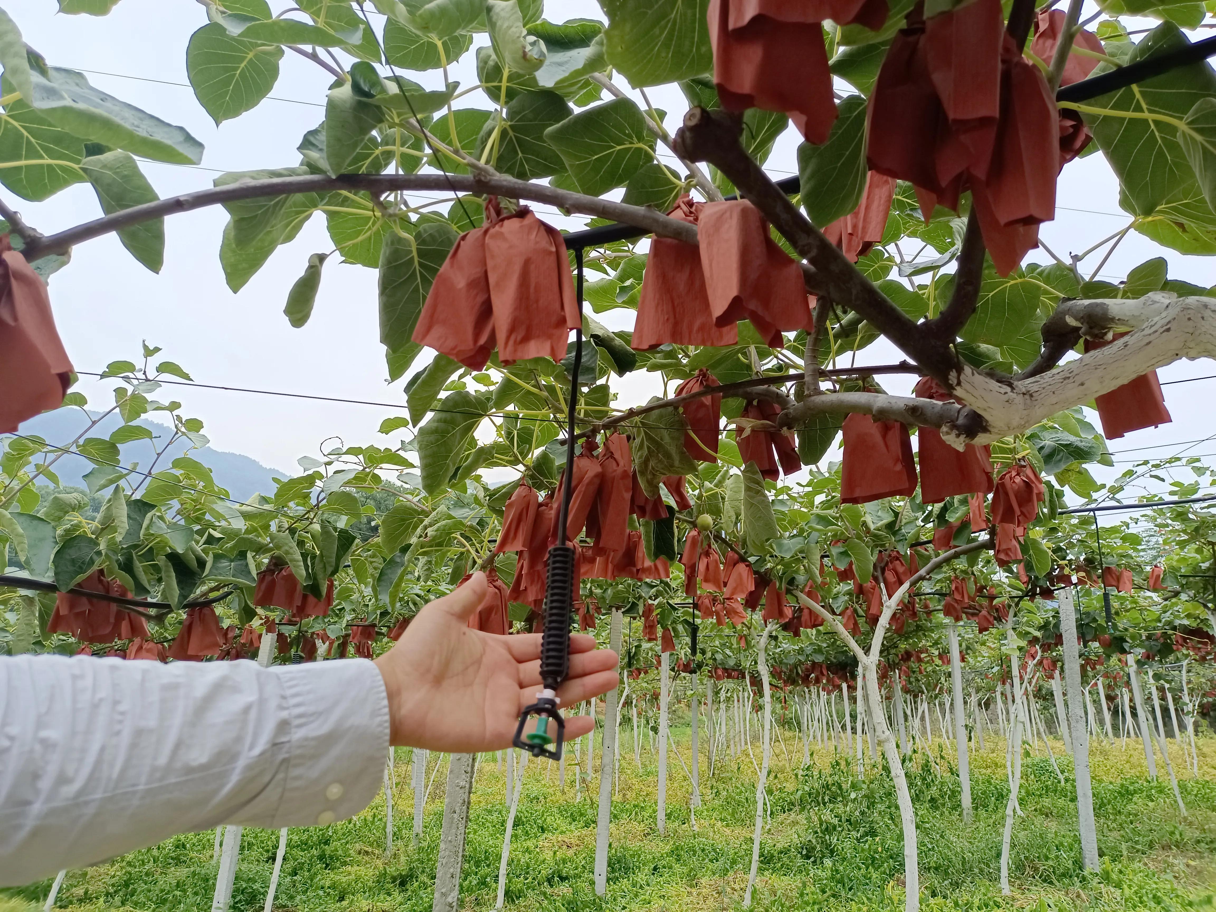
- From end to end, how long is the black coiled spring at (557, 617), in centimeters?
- 11.7 centimeters
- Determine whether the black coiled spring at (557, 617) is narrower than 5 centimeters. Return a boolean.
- true
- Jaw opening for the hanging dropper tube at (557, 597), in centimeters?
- 2.1 centimeters
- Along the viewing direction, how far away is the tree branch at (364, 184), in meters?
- 0.801 meters
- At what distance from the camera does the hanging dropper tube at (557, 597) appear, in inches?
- 28.0 inches
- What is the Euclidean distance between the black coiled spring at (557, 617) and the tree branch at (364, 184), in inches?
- 17.0 inches
